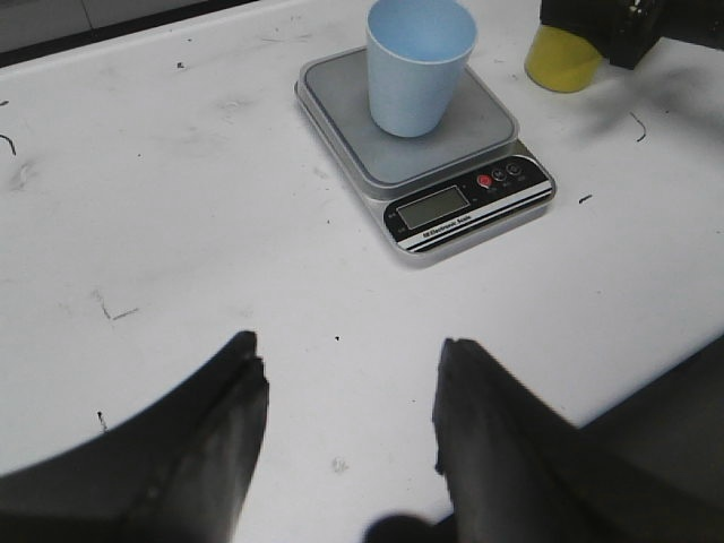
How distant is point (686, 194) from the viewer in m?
0.47

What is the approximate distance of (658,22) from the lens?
0.41 m

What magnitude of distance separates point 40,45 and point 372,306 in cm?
39.0

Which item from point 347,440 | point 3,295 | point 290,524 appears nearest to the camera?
point 290,524

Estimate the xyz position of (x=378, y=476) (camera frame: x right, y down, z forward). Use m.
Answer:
(0.009, 0.137, 0.331)

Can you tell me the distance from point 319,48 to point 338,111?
13.0 cm

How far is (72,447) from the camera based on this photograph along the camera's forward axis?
0.30m

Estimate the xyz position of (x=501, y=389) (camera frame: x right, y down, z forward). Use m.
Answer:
(0.023, 0.024, 0.093)

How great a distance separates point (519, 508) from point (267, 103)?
45.7 cm

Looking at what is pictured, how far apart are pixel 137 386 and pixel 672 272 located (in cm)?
39.2

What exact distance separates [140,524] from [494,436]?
2.09 inches

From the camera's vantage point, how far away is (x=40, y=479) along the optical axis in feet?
0.21

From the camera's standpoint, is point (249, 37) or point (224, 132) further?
point (249, 37)

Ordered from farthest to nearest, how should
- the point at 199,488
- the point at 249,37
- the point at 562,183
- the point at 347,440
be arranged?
the point at 249,37, the point at 562,183, the point at 347,440, the point at 199,488

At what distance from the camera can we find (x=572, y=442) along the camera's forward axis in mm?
77

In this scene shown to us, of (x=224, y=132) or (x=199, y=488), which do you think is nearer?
(x=199, y=488)

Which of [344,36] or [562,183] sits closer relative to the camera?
[562,183]

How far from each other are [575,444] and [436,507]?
278 millimetres

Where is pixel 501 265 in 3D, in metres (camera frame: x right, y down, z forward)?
(0.105, 0.014, 0.419)

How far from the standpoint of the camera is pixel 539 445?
0.08 meters

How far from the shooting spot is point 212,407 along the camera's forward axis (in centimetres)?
8.4

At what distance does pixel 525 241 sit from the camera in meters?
0.43

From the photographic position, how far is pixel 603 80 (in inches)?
21.33
